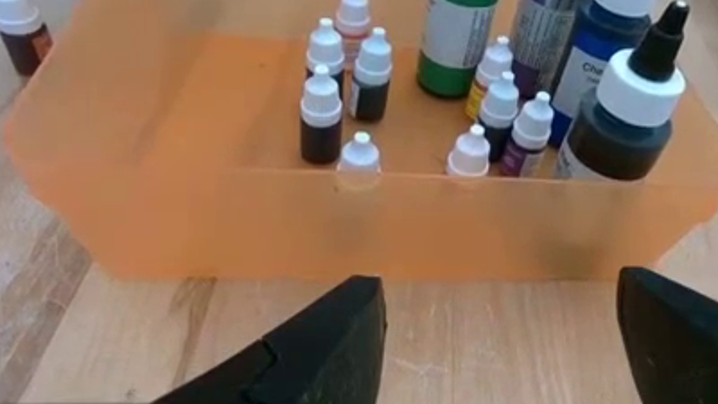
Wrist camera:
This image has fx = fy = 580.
Operator: Gust hitting the tray seen at (140, 214) on its outward-facing side: would it move right or left in the photo?
(A) right (B) left
Robot: A
Operator: If you push the lone small bottle seen at (18, 26) sideways from its right side, as seen from the camera, does it move away from the gripper or toward the gripper?
(A) away from the gripper (B) toward the gripper
Robot: A
Operator: If you swept your gaze across the photo from one side edge to the other, which edge, left or right, should you start from to reach the lone small bottle seen at (18, 26) as late as possible?
(A) left (B) right
Robot: B
Operator: Starting at the middle of the photo, does the path to the tray seen at (140, 214) head away from or towards the left border?
(A) away from (B) towards
Robot: B
